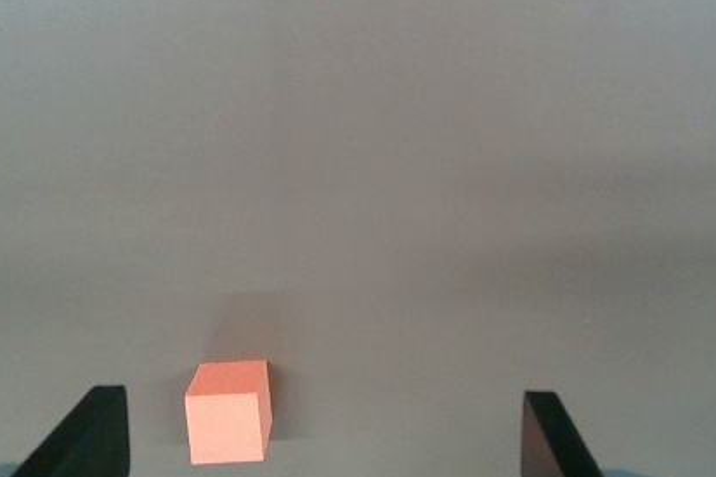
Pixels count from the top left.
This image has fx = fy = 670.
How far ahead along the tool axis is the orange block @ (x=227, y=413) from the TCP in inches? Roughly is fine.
15
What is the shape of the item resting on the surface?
A cube-like block
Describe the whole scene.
A plain grey surface fills most of the view, and a single salmon-orange block stands toward the lower left, casting soft shadows. Two dark gripper fingers reach in at the bottom left and bottom right. The rest of the surface is mostly empty.
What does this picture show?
An orange-pink block sits on a plain grey surface, with the two dark fingers of a gripper visible at the bottom edge.
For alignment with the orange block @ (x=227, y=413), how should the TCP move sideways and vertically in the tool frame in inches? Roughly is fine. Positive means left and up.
[4, -8]
